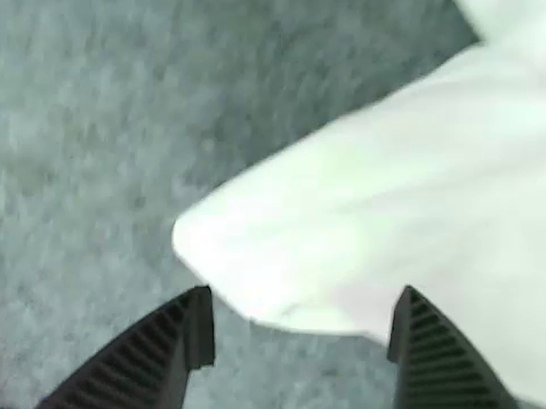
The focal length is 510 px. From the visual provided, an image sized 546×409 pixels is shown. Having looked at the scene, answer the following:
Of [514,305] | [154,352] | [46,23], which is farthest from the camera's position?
[514,305]

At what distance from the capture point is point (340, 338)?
209 millimetres

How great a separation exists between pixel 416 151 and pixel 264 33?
6.4 cm

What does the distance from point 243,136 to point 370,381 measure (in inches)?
4.49

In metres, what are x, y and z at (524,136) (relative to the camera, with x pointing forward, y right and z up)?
(0.179, 0.084, 0.023)

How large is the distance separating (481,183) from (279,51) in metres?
0.083

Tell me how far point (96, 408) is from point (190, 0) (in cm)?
13.2

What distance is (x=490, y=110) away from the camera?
0.176 m

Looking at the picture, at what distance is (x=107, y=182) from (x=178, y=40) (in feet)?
0.186

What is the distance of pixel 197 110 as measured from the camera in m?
0.180

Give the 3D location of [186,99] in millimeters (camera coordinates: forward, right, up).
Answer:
(179, -30, 36)

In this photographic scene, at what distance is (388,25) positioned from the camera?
17.5cm

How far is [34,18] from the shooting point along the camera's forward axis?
0.170 metres

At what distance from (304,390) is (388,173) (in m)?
0.099

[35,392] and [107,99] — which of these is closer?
[107,99]

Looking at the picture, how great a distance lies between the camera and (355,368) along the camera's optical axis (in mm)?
213

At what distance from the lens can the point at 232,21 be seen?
0.173 metres

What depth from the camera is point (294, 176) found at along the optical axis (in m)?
0.178

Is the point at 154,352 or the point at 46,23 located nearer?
the point at 154,352

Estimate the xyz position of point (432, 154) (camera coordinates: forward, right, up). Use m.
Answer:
(0.177, 0.053, 0.017)

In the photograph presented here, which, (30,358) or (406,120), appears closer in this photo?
(406,120)

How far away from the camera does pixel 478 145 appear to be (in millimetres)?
178

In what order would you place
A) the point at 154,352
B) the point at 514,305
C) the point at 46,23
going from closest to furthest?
the point at 154,352
the point at 46,23
the point at 514,305
